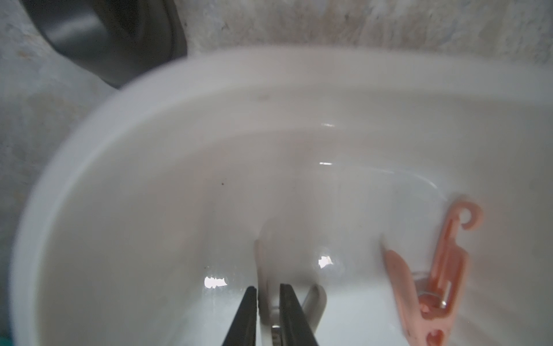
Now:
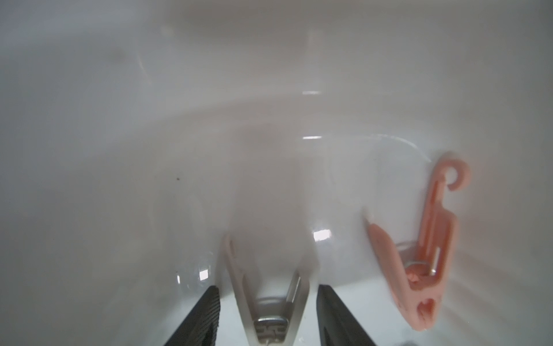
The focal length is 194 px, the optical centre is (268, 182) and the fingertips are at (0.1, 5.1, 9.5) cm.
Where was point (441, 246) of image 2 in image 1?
[452, 280]
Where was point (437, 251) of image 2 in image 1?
[448, 285]
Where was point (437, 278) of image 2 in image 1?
[447, 310]
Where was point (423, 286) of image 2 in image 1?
[434, 316]
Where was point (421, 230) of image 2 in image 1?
[434, 263]
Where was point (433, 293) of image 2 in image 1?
[442, 325]
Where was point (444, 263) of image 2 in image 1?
[455, 297]
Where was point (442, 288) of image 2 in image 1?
[451, 321]
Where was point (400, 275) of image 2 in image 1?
[413, 303]
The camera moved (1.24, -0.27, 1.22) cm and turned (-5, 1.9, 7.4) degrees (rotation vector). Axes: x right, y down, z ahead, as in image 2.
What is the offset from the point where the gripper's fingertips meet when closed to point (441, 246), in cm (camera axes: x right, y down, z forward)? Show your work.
Same point in image 1: (452, 280)
Lens distortion: small, but non-square pixels can throw off triangulation
Depth ≈ 8.8 cm
Right of the camera ≈ 7.9 cm
Down from the camera ≈ 2.7 cm
Offset = (right, down, depth) - fingertips = (7.9, 2.7, 8.8) - (0.1, 5.1, 9.5) = (7.8, -2.4, -0.7) cm
Between the fingers? no
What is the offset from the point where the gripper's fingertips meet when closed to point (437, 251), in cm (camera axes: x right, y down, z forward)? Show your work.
Same point in image 1: (448, 285)
Lens distortion: small, but non-square pixels can throw off triangulation
Depth ≈ 9.0 cm
Right of the camera ≈ 7.9 cm
Down from the camera ≈ 3.0 cm
Offset = (right, down, depth) - fingertips = (7.9, 3.0, 9.0) - (0.1, 5.1, 9.5) = (7.8, -2.1, -0.5) cm
Between the fingers? no
